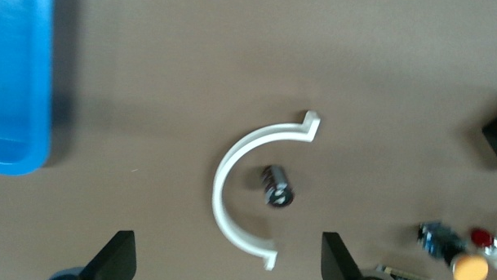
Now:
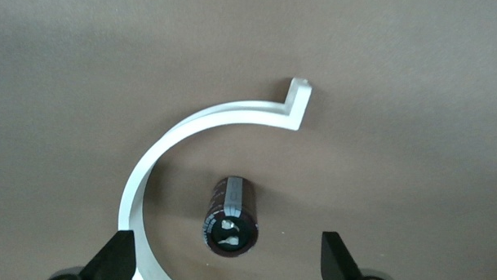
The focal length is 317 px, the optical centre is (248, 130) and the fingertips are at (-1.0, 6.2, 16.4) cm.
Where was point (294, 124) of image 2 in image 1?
[309, 138]
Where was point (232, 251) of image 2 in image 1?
[277, 206]
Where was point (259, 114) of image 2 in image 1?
[290, 134]
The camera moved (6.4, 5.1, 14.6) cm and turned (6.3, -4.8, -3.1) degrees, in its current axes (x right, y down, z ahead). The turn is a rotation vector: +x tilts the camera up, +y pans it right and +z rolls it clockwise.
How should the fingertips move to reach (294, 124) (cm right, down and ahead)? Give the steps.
Same point in image 1: (309, 138)
Lens distortion: small
With the camera's turn undone = (309, 138) rotated by (-6.3, 4.8, 3.1) degrees = (336, 178)
Parallax in y = 178 - 124 = 54 px
Pixels from centre = 178 - 130 = 48 px
Depth = (focal length * move down - pixels from centre * move ahead) / parallax = (317 * 5.1 - 48 * 14.6) / 54 = (1616.7 - 700.8) / 54 = 915.9 / 54 = 17.0 cm
Right of the camera = (x - centre x) * depth / focal length = (294 - 248) * 17.0 / 317 = 2.5 cm
Down from the camera = (y - centre y) * depth / focal length = (124 - 130) * 17.0 / 317 = -0.3 cm
Offset = (right, down, depth) - fingertips = (2.5, -0.3, 17.0) - (-1.0, 6.2, 16.4) = (3.5, -6.5, 0.6) cm
Is that point where the fingertips would close? no
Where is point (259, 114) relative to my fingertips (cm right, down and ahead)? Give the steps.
Same point in image 1: (290, 134)
Lens distortion: small
With the camera's turn undone = (290, 134) rotated by (-6.3, 4.8, 3.1) degrees = (317, 172)
Parallax in x = 317 - 259 = 58 px
Pixels from centre = 317 - 248 = 69 px
Depth = (focal length * move right - pixels from centre * move ahead) / parallax = (317 * 6.4 - 69 * 14.6) / 58 = (2028.8 - 1007.4) / 58 = 1021.4 / 58 = 17.6 cm
Right of the camera = (x - centre x) * depth / focal length = (259 - 248) * 17.6 / 317 = 0.6 cm
Down from the camera = (y - centre y) * depth / focal length = (114 - 130) * 17.6 / 317 = -0.9 cm
Offset = (right, down, depth) - fingertips = (0.6, -0.9, 17.6) - (-1.0, 6.2, 16.4) = (1.6, -7.1, 1.2) cm
Is that point where the fingertips would close? no
